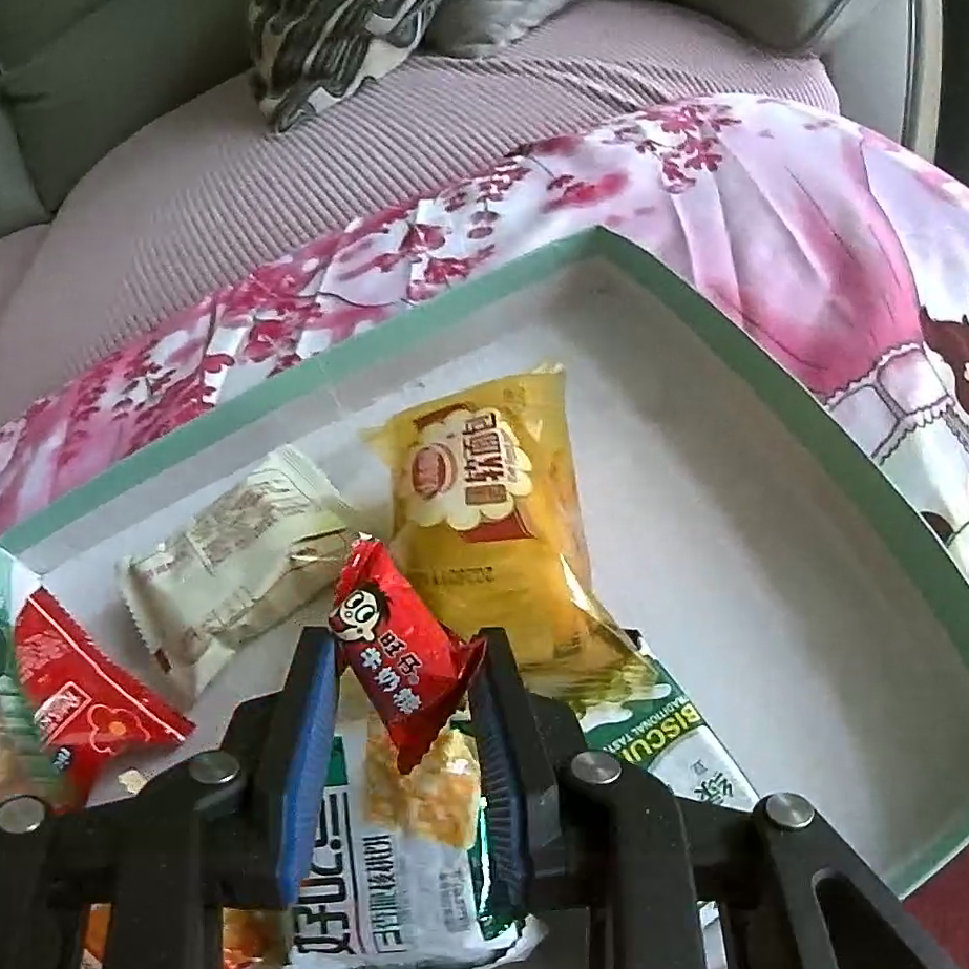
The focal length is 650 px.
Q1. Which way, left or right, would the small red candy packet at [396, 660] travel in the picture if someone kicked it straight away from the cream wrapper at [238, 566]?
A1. Right.

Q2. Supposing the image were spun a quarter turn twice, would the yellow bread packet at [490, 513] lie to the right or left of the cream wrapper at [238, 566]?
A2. Left.

